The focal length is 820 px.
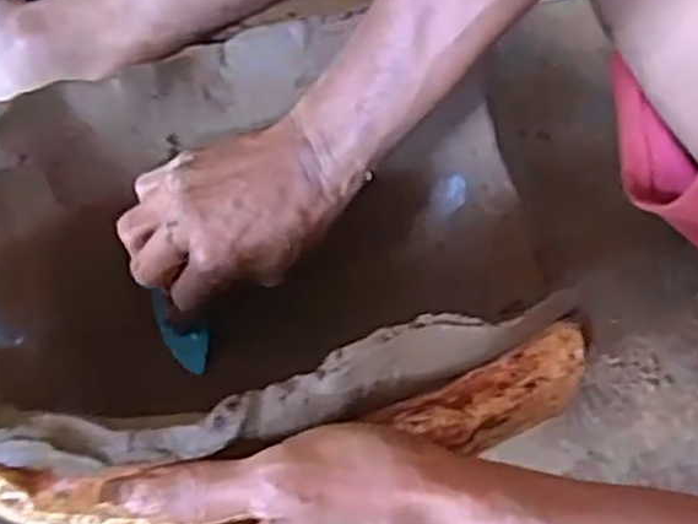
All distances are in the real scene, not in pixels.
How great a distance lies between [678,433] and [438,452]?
10.14 inches

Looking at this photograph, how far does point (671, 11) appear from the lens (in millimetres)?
480

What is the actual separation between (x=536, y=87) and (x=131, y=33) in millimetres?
291

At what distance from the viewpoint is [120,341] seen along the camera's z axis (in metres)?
0.494

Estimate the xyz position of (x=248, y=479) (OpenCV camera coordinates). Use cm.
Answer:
(-3.6, 8.0, 29.4)

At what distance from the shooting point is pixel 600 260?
0.556 meters

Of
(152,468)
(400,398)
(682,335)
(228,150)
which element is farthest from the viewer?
(682,335)

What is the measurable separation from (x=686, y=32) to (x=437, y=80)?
0.168 meters

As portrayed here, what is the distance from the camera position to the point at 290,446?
0.295m

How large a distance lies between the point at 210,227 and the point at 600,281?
0.269 meters

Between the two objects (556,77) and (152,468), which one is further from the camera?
(556,77)

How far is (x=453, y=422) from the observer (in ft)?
1.080

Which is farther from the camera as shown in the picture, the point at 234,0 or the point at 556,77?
the point at 556,77

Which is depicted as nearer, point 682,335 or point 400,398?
point 400,398

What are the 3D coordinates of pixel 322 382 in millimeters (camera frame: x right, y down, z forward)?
(-10, 48, 323)

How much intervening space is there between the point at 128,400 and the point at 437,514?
25.0 centimetres

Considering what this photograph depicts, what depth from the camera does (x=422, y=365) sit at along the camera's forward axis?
331 mm

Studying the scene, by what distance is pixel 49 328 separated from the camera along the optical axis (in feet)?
1.540

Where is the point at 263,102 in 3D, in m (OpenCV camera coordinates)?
(-0.052, -0.096, 0.511)

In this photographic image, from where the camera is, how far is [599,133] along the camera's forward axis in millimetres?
599

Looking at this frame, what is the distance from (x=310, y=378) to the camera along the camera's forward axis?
32.4cm

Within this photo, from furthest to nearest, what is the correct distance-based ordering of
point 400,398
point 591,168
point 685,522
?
1. point 591,168
2. point 400,398
3. point 685,522

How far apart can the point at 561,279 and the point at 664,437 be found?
0.125 metres
